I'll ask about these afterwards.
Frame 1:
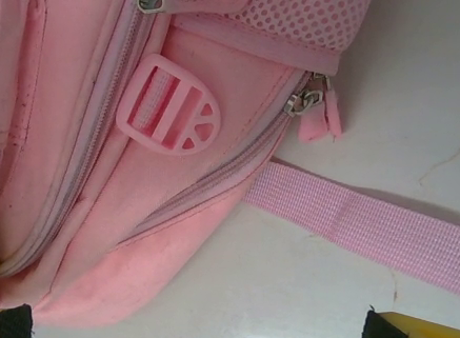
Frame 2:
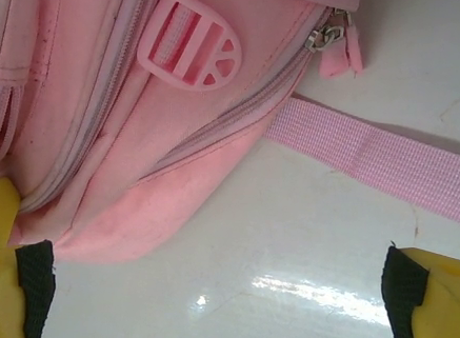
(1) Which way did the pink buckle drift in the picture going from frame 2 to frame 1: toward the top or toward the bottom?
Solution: toward the bottom
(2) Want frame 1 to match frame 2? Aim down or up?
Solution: down
